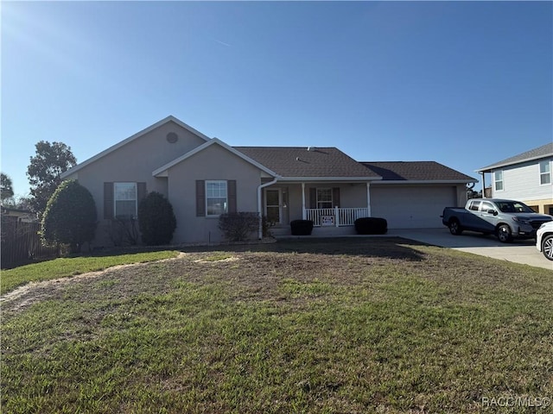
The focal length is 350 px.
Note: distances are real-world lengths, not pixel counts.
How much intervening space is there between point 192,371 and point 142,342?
85 cm

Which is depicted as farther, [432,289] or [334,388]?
[432,289]

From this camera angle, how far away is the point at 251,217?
1350 centimetres

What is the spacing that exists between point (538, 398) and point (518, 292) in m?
3.31

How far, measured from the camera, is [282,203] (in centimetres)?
1834

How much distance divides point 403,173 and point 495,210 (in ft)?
22.0

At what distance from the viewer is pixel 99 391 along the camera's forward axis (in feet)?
9.61

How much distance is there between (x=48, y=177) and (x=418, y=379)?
3689 cm

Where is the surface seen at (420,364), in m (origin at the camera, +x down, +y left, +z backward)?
(1.50, -1.37, -3.31)

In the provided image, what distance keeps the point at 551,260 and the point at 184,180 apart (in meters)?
12.4

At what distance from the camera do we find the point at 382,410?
8.87 feet

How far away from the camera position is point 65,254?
1306 cm

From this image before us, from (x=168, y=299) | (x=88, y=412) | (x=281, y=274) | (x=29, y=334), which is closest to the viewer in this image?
(x=88, y=412)

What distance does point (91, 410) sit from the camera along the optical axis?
270cm

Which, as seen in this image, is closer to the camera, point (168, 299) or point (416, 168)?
point (168, 299)

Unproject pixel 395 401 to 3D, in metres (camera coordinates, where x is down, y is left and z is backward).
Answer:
(1.57, -0.96, -2.80)

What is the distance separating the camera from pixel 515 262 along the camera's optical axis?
9.56 meters

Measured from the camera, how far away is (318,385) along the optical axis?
9.80ft

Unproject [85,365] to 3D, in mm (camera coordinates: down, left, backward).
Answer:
(1512, 1825, -3311)

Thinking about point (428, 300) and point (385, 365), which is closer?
point (385, 365)

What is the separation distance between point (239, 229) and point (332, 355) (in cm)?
1015

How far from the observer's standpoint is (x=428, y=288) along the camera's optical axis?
563 cm

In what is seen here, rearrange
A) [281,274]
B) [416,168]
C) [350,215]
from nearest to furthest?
[281,274] < [350,215] < [416,168]
